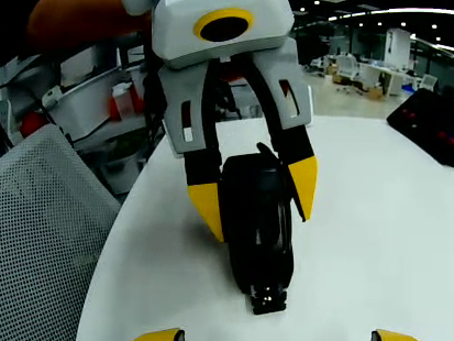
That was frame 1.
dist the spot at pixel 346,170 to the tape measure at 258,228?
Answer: 212 mm.
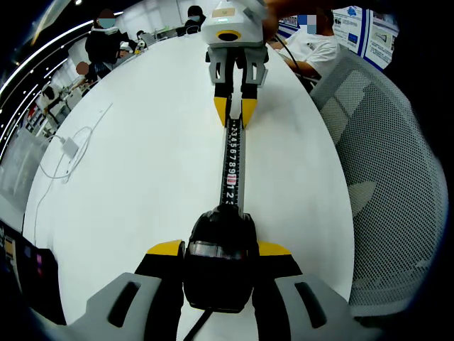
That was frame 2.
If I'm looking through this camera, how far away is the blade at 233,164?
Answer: 199 mm.
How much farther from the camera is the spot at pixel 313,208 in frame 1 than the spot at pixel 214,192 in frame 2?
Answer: 44 mm.
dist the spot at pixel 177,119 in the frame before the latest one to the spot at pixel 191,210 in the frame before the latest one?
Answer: 140 mm.
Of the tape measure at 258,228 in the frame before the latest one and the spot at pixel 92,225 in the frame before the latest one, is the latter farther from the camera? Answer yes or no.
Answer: Yes.
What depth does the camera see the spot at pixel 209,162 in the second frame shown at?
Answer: 211 mm.
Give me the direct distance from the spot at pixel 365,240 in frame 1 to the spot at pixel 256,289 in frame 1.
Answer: 120 mm.
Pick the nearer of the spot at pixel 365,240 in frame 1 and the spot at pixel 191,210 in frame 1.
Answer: The spot at pixel 365,240 in frame 1.
